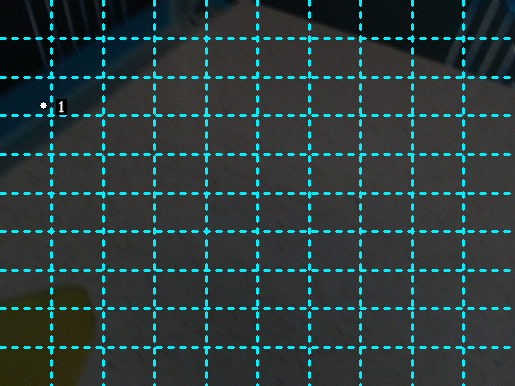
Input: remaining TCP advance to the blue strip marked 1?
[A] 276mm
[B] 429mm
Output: A
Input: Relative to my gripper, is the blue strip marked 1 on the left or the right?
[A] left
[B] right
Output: A
